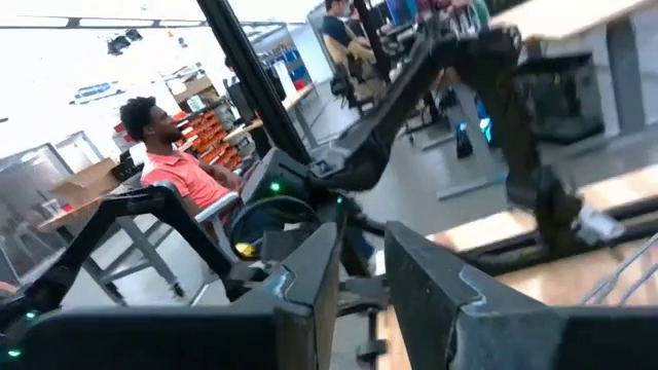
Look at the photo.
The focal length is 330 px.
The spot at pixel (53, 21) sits 3.116 m from the camera.
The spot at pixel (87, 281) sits 2.475 m from the camera.
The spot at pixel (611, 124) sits 1.990 m from the camera.
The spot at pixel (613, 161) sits 1.777 m from the camera.
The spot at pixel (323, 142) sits 4.237 m from the camera.
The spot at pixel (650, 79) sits 2.270 m from the camera.
